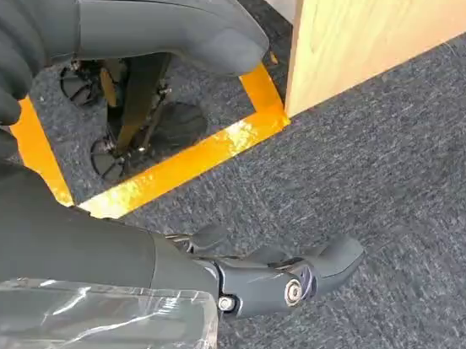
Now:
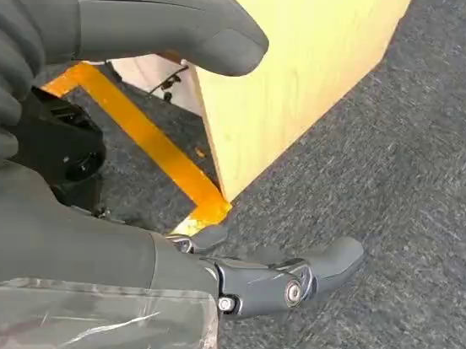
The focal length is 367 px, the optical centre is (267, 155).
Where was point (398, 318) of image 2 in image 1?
[419, 283]
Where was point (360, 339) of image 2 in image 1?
[373, 288]
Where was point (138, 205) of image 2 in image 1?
[200, 93]
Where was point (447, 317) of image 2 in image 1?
out of view
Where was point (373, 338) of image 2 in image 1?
[387, 292]
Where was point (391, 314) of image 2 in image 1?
[413, 277]
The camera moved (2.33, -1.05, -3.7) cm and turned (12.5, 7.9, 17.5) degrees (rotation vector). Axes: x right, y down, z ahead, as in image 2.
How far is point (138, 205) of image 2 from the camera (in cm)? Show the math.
Same point in image 1: (200, 93)
Lens distortion: small
With the camera's turn undone = (200, 93) rotated by (-12.5, -7.9, -17.5) degrees = (143, 203)
Shift in x = 143 - 138 = 5 px, too small to triangulate
Depth by eye ≈ 80.1 cm
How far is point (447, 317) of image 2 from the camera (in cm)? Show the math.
Same point in image 1: out of view, so can't triangulate
Depth by eye ≈ 68.8 cm
